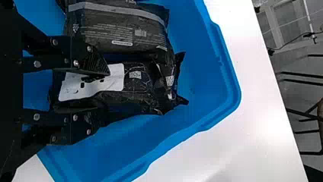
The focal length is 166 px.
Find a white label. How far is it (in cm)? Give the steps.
Location: (114, 81)
Edge pixels: (61, 88), (124, 75)
Span in the image = √((124 − 61)² + (88 − 75)²) = 64 px
Actual span ≈ 6.2 cm
Depth = focal length × actual span ÷ span in the image = 166 × 6.2 ÷ 64 = 16.1 cm
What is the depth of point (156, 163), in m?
0.268
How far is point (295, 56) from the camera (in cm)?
163.0
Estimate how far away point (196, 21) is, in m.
0.228
